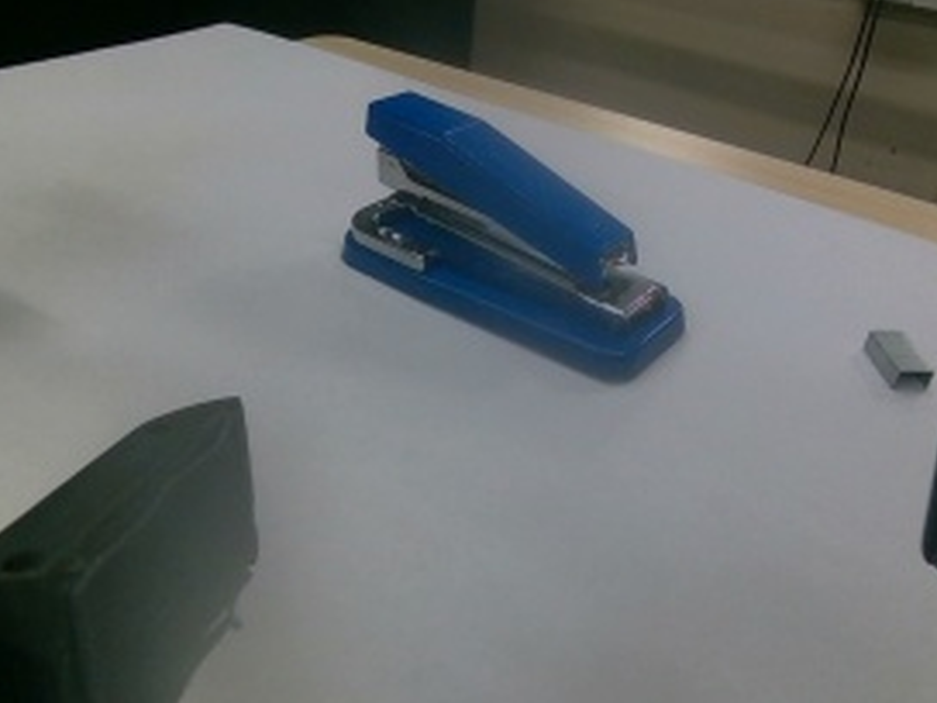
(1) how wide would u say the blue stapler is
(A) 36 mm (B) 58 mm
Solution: (B) 58 mm
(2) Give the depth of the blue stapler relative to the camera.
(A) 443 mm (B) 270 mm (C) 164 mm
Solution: (B) 270 mm
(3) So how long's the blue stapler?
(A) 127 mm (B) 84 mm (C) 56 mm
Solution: (A) 127 mm
